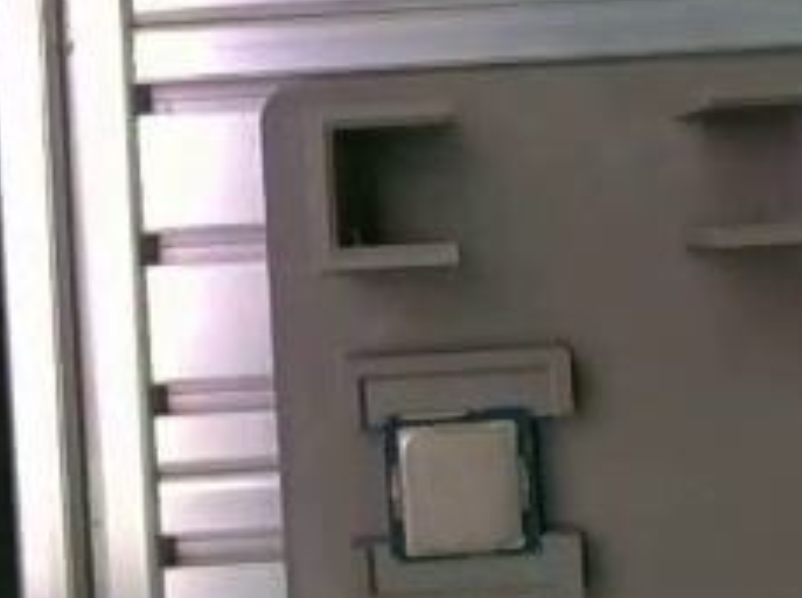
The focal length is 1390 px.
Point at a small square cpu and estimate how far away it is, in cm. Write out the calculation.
Pixel: (464, 470)
Opposite edges: (386, 490), (536, 479)
Size in pixels = sqrt((536 - 386)^2 + (490 - 479)^2) = 150 px
Physical size: about 3.8 cm
Depth = focal length * physical size / size in pixels = 1390 * 3.8 / 150 = 35.2 cm
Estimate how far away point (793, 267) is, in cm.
36.5
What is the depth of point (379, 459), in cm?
36.1
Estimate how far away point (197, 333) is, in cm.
37.0
